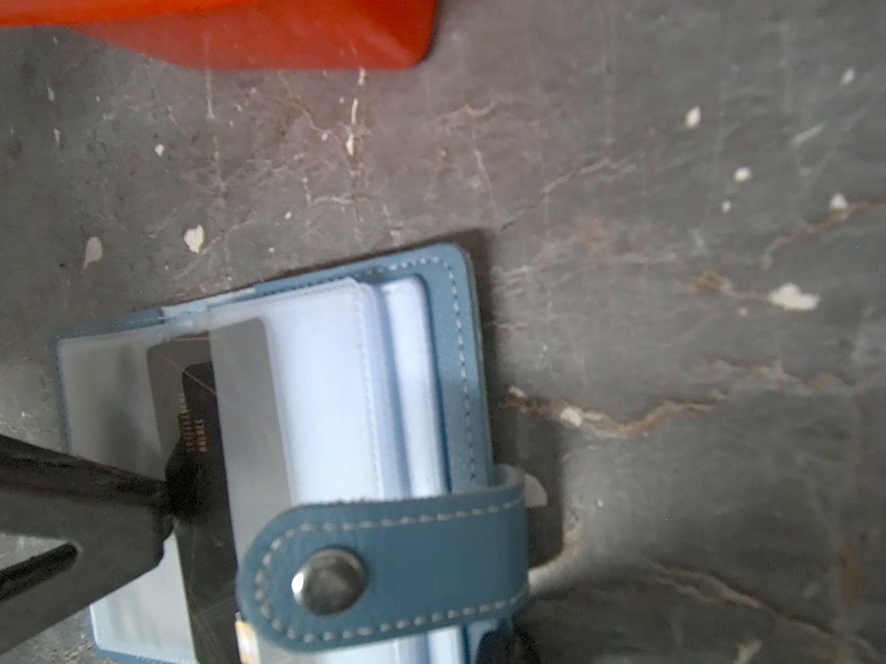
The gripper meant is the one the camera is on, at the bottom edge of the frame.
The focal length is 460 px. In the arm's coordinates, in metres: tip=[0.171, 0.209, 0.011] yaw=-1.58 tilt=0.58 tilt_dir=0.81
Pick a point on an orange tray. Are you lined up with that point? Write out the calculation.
Orange tray: at (368, 17)
Where the gripper would land: (512, 643)
Gap right in the picture ≈ -0.016 m
Gap up in the picture ≈ 0.109 m
Picture right, in the arm's axes = (cos(yaw), sin(yaw)) = (cos(-1.58), sin(-1.58)) = (-0.009, -1.000)
Picture up, in the arm's axes = (-sin(yaw), cos(yaw)) = (1.000, -0.009)
Move = gap right · picture right + gap up · picture up = -0.016 · (-0.009, -1.000) + 0.109 · (1.000, -0.009) = (0.109, 0.015) m
Target = tip + move = (0.171, 0.209) + (0.109, 0.015) = (0.280, 0.224) m
Length of the move = √(0.109² + 0.015²) = 0.110 m
Lined up (within 0.02 m)? 0.110 ≥ 0.02, so no
